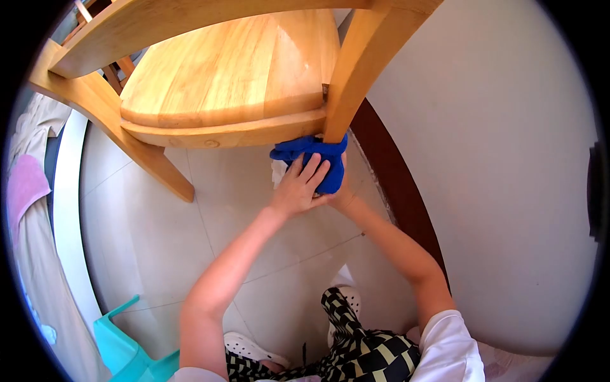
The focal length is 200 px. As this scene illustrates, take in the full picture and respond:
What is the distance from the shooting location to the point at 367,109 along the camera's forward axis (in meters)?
0.571

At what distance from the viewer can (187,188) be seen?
52.5 cm

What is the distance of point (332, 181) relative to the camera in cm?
31.1

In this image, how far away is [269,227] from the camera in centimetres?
33.5

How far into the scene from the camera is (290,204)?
349mm

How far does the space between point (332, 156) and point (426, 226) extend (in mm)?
411

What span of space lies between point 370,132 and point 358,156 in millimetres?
105

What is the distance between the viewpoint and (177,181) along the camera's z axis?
46.0cm

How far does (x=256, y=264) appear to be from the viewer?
68.5 centimetres

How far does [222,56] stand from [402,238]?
0.450 meters

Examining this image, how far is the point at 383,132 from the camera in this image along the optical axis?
21.51 inches

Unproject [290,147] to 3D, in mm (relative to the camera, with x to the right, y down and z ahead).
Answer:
(-24, -68, 296)

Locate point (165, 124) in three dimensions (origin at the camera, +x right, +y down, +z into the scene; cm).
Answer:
(-19.9, -9.5, 21.4)

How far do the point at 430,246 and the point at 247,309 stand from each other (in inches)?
23.93

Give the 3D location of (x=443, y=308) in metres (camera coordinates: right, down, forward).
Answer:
(0.224, 0.190, 0.218)

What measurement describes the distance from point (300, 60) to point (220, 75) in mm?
120

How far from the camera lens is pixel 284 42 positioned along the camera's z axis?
0.260 m

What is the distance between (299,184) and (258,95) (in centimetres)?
16.5
